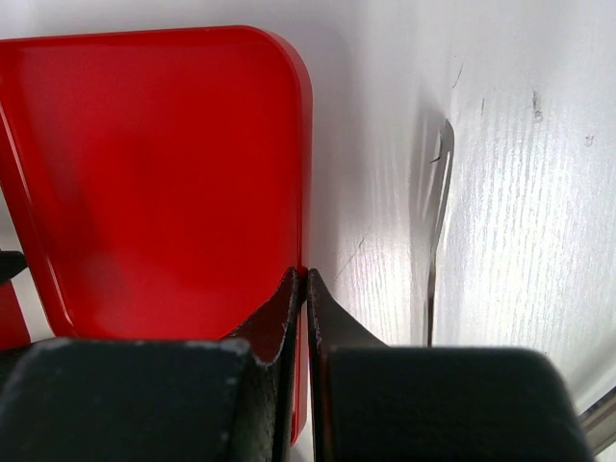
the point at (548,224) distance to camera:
172 mm
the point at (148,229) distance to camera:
204 mm
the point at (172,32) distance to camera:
161 mm
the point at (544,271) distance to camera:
180 mm
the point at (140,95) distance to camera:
177 mm
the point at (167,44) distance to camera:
164 mm
